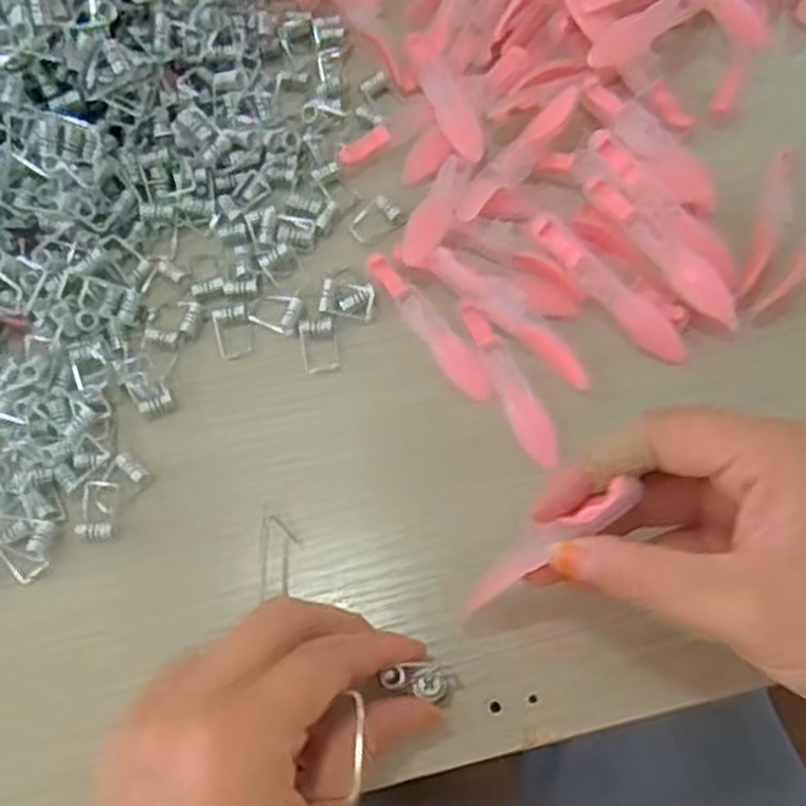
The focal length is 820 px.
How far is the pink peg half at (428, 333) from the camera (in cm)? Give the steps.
Opposite edges: (376, 253), (487, 400)
Actual span ≈ 7.4 cm
Span in the image = √((487 - 376)² + (400 - 253)²) = 184 px
Depth = focal length × actual span / span in the image = 820 × 7.4 / 184 = 33.0 cm
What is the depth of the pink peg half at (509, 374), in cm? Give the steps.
Opposite edges: (470, 302), (554, 467)
Actual span ≈ 7.2 cm
Span in the image = √((554 - 470)² + (467 - 302)²) = 185 px
Depth = focal length × actual span / span in the image = 820 × 7.2 / 185 = 31.9 cm
